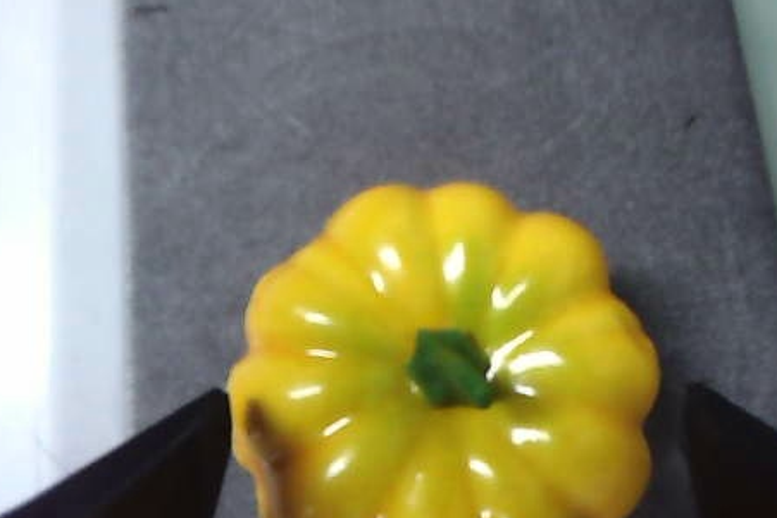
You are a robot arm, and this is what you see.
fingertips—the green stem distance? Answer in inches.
0.3in.
